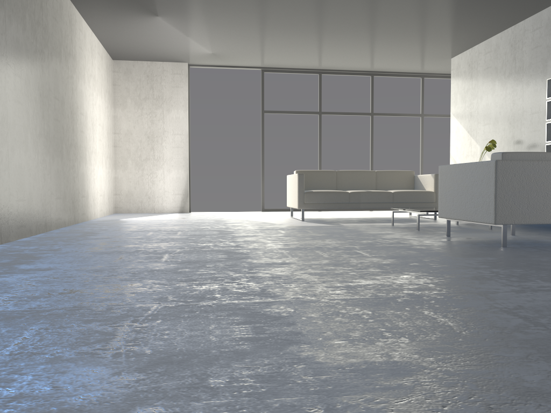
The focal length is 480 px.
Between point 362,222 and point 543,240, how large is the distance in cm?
217

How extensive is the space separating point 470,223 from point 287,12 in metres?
3.26

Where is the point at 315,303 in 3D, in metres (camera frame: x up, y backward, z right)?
(-0.34, -1.67, 0.14)

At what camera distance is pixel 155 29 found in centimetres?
627

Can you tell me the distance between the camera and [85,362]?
1104 mm

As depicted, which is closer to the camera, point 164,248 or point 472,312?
point 472,312

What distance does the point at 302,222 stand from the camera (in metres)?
5.71

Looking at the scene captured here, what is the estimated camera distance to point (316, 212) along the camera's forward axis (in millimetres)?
8211

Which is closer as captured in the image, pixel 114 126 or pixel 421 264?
pixel 421 264

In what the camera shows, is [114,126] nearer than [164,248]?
No

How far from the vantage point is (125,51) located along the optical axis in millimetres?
7297

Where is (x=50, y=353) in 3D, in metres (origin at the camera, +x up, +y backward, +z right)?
(-0.36, -1.17, -0.55)

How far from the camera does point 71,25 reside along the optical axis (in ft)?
17.5

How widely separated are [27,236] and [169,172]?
13.4 ft

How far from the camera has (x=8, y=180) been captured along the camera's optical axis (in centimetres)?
360

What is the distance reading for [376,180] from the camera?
663cm

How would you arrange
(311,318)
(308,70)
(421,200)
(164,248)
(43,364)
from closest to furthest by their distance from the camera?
(43,364), (311,318), (164,248), (421,200), (308,70)

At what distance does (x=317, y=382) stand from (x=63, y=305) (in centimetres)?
105

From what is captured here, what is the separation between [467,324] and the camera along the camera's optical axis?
141 cm

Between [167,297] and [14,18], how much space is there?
3.13 metres

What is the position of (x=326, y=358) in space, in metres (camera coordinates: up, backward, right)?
(-0.36, -1.12, 0.12)

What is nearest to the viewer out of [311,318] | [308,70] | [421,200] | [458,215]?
[311,318]

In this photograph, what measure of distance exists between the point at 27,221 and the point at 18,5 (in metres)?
1.73
